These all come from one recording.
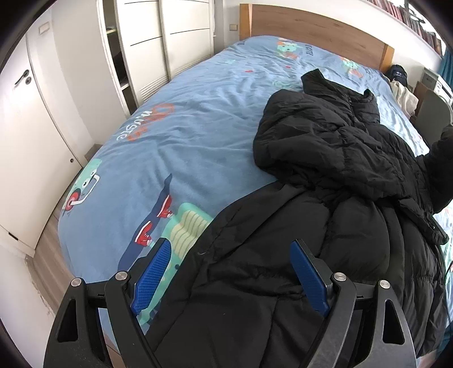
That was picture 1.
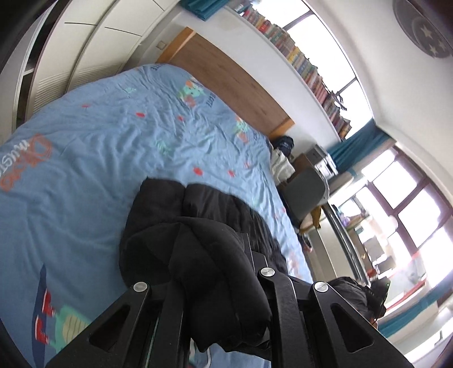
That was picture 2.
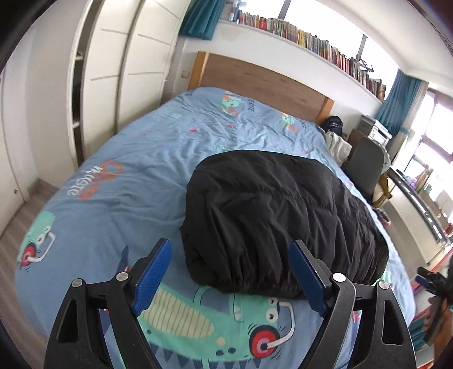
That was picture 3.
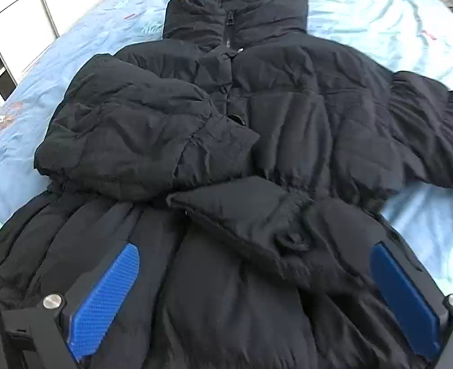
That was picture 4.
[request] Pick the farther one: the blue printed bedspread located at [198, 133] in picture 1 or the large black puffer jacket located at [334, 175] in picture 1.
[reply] the blue printed bedspread
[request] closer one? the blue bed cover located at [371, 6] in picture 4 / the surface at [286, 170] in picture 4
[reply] the surface at [286, 170] in picture 4
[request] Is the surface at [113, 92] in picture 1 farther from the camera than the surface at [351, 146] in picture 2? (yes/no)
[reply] no
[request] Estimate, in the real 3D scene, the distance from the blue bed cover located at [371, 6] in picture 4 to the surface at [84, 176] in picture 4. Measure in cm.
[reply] 80.1 centimeters
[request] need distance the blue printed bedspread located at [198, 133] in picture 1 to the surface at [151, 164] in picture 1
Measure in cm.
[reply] 13.3 centimeters
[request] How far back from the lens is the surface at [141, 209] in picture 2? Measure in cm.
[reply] 32.3 centimeters
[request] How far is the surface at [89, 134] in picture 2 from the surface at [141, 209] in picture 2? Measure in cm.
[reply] 30.9 centimeters
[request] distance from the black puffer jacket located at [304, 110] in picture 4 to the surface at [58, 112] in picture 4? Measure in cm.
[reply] 37.7 centimeters
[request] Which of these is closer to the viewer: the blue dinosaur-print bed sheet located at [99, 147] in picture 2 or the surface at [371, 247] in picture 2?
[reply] the blue dinosaur-print bed sheet located at [99, 147] in picture 2
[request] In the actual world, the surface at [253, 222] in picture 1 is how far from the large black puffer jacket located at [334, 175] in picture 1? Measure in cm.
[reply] 14.6 centimeters
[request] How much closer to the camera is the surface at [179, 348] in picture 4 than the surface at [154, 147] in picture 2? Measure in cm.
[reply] 37.6 centimeters
